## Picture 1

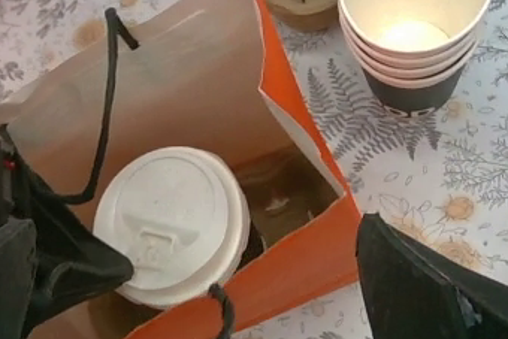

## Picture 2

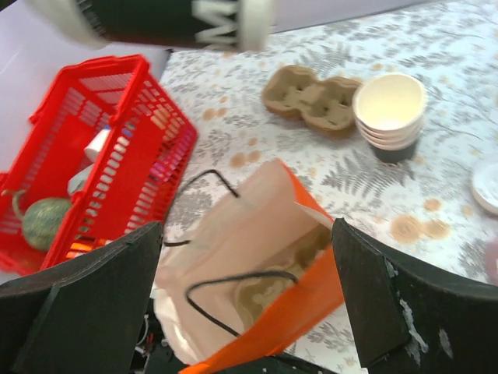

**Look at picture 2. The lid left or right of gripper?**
right

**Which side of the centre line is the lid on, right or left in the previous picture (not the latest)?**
left

